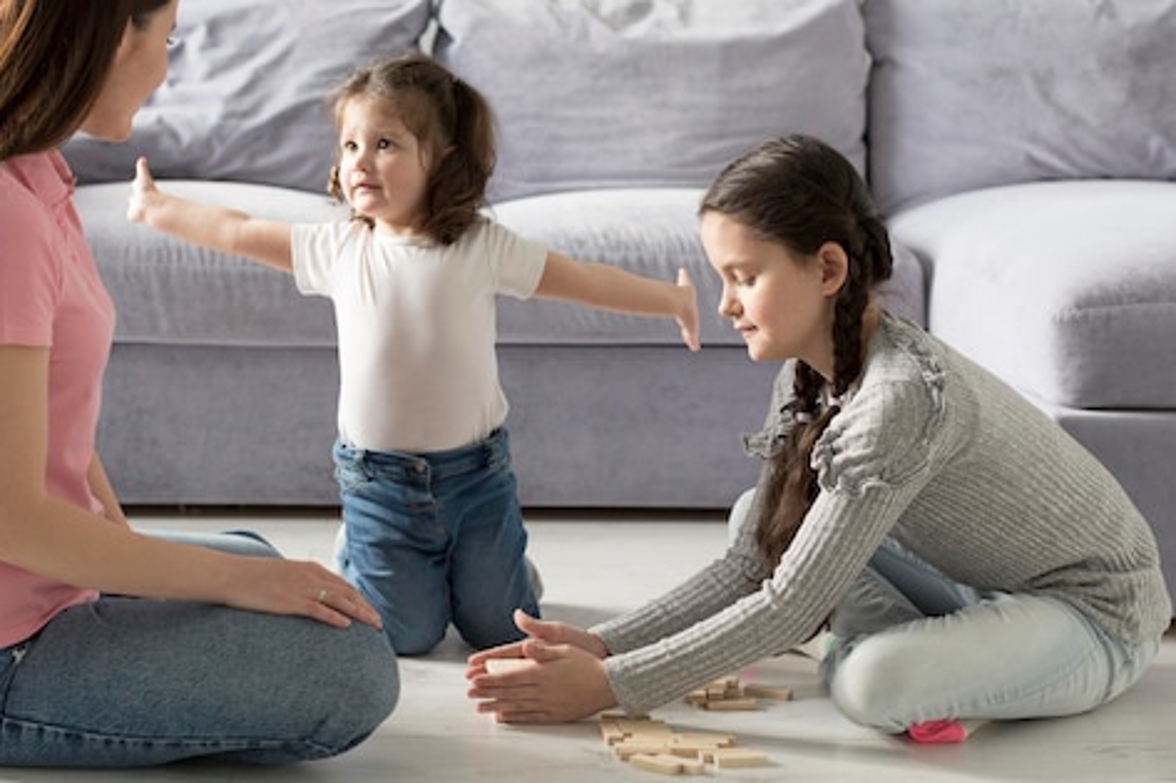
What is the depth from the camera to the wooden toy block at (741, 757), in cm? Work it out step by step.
Edge pixels: (705, 758), (770, 758)
Physical size parallel to the image plane ≈ 6.3 cm
Size in pixels = 770 − 705 = 65 px
Focal length ≈ 2160 px
Distance = focal length × physical size ÷ size in pixels = 2160 × 6.3 ÷ 65 = 209.4 cm
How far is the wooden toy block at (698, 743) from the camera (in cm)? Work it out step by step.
Edge pixels: (669, 743), (734, 743)
Physical size parallel to the image plane ≈ 6.4 cm
Size in pixels = 734 − 669 = 65 px
Distance = focal length × physical size ÷ size in pixels = 2160 × 6.4 ÷ 65 = 212.7 cm
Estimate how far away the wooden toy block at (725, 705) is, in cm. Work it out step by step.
Edge pixels: (698, 706), (759, 704)
Physical size parallel to the image plane ≈ 6.3 cm
Size in pixels = √((759 − 698)² + (706 − 704)²) = 61 px
Distance = focal length × physical size ÷ size in pixels = 2160 × 6.3 ÷ 61 = 223.1 cm
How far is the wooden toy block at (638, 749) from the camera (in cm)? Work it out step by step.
Edge pixels: (610, 746), (673, 740)
Physical size parallel to the image plane ≈ 6.1 cm
Size in pixels = √((673 − 610)² + (746 − 740)²) = 63 px
Distance = focal length × physical size ÷ size in pixels = 2160 × 6.1 ÷ 63 = 209.1 cm
